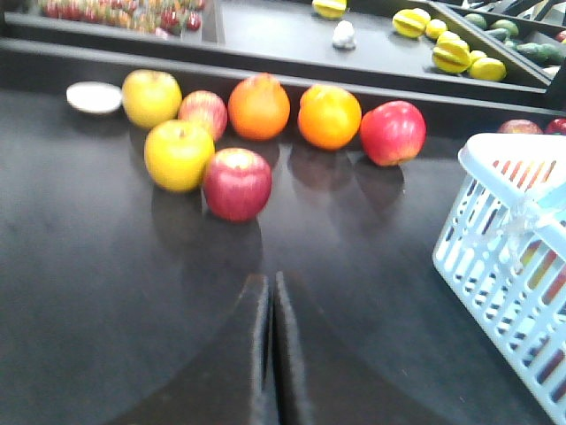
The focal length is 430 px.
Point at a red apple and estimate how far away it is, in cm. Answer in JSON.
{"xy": [236, 183], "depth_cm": 47.2}
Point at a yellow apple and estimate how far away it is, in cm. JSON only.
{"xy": [152, 96], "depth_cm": 60.4}
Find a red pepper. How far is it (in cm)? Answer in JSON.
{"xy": [557, 126], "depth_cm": 79.9}
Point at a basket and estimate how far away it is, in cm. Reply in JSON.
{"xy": [500, 250], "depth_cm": 38.6}
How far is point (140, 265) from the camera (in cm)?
43.3
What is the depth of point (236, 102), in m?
0.644
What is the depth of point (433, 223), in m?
0.581
